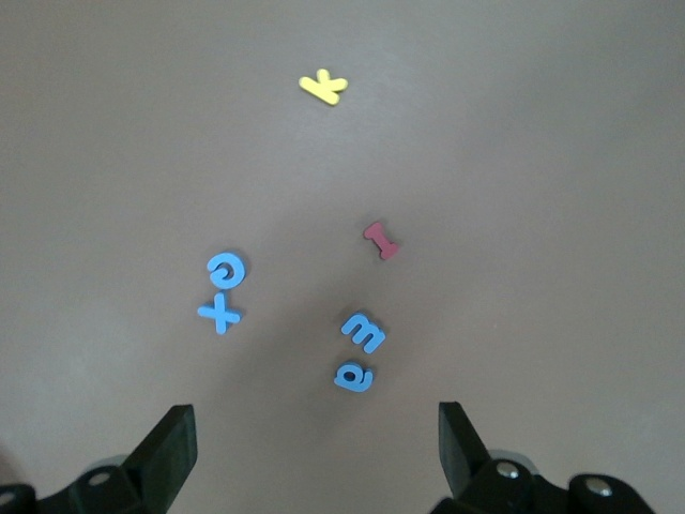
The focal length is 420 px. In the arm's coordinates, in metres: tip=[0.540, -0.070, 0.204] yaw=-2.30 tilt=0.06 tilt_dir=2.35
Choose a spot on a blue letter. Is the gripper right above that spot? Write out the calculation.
Blue letter: pixel (369, 331)
Spot straight below the gripper: (331, 284)
Offset right in the image ~ 0.034 m
Offset up in the image ~ -0.043 m
Image right, in the arm's axes = (cos(yaw), sin(yaw)) = (cos(-2.30), sin(-2.30)) = (-0.666, -0.746)
Image up, in the arm's axes = (-sin(yaw), cos(yaw)) = (0.746, -0.666)
Move = offset right * image right + offset up * image up = 0.034 * (-0.666, -0.746) + (-0.043) * (0.746, -0.666) = (-0.055, 0.003) m
Target = tip + move = (0.540, -0.070) + (-0.055, 0.003) = (0.485, -0.067) m
Distance to move = sqrt((-0.055)**2 + 0.003**2) = 0.055 m
Lined up (within 0.02 m)? 0.055 >= 0.02, so no
